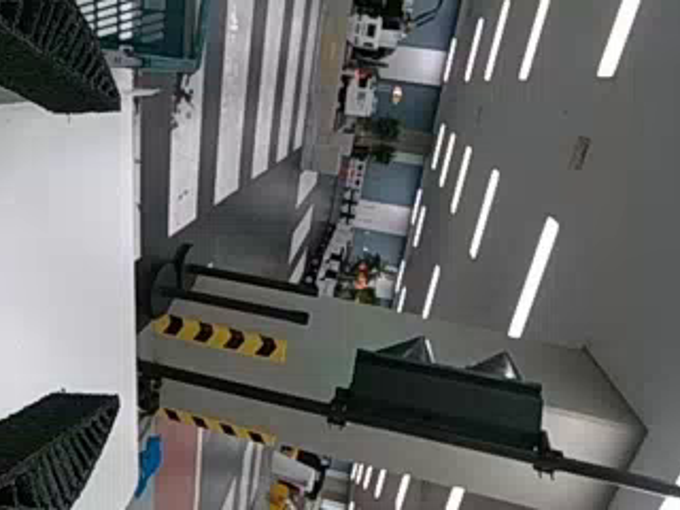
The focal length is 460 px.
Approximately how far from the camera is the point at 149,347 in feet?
8.608

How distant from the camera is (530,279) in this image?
435.7 centimetres

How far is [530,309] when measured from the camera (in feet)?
14.131

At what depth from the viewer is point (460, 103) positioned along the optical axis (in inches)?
417.84

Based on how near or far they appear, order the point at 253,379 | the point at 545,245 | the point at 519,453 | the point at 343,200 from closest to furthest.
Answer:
the point at 519,453 → the point at 253,379 → the point at 545,245 → the point at 343,200

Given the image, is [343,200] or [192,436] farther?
[343,200]

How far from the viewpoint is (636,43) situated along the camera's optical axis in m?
3.381

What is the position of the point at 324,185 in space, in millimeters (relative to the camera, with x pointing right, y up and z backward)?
(-380, 1546, -10308)

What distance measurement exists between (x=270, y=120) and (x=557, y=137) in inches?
106.08

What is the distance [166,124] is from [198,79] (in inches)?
17.18

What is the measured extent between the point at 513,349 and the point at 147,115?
8.408 ft

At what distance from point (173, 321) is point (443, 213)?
782.9 cm

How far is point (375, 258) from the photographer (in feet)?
38.033

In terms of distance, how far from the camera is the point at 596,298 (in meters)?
3.230

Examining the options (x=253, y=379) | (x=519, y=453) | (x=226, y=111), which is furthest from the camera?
(x=226, y=111)

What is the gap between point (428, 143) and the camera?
1449.6 centimetres

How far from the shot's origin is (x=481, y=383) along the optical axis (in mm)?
1812

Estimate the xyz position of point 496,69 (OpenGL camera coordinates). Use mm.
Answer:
(2503, 3018, -7683)

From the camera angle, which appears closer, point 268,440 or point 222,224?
point 268,440

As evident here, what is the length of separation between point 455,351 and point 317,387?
0.896 m

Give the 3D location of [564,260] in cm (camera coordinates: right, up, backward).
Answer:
(177.2, -4.1, -384.6)

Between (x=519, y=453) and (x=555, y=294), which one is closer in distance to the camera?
(x=519, y=453)

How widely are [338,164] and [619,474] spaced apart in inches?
222.20
